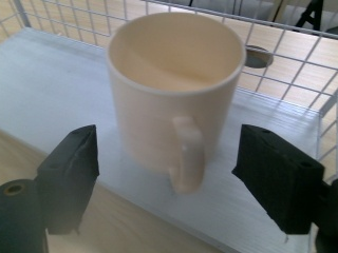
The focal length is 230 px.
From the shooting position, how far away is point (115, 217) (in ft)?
0.576

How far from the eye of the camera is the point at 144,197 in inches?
6.70

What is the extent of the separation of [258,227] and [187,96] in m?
0.109

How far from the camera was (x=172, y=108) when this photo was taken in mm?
118

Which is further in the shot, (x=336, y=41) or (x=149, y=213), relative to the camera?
(x=336, y=41)

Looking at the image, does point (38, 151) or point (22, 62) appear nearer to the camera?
point (38, 151)

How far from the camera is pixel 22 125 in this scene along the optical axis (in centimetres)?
20.8

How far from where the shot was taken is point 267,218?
16.6 cm

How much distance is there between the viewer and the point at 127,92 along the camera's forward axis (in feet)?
0.397

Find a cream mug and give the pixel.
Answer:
[177,90]

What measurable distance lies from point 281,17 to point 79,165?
4.715 feet

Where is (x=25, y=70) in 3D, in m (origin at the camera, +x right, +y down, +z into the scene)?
(-0.173, -0.068, 0.260)

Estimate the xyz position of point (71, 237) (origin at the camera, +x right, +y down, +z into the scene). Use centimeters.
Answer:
(-7.3, 8.3, 16.5)

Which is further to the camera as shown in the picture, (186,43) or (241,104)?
(241,104)

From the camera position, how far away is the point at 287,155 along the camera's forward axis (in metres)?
0.080

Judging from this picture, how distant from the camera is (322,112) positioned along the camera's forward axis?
229 millimetres

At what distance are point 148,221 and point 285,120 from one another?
0.154m

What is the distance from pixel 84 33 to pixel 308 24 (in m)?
0.807
